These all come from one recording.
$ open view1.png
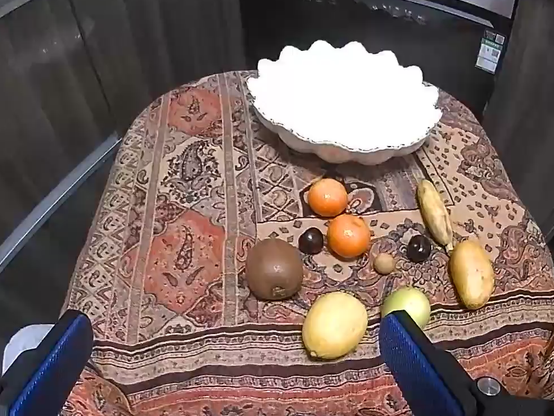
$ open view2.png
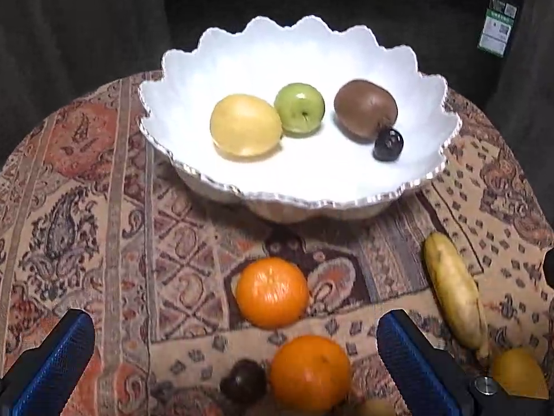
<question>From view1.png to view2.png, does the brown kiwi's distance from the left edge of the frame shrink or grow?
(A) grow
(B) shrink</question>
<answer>A</answer>
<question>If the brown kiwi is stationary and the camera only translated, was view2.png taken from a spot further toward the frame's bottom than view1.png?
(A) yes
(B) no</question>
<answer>A</answer>
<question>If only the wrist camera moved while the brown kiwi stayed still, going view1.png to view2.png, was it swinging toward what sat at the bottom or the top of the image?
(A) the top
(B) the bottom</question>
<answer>B</answer>
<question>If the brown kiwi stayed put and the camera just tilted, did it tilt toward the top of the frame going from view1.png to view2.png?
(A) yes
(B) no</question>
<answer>B</answer>
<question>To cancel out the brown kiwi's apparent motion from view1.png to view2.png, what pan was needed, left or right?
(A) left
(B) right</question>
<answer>B</answer>
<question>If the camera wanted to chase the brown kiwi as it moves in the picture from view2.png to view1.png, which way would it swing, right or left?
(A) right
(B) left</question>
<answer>B</answer>
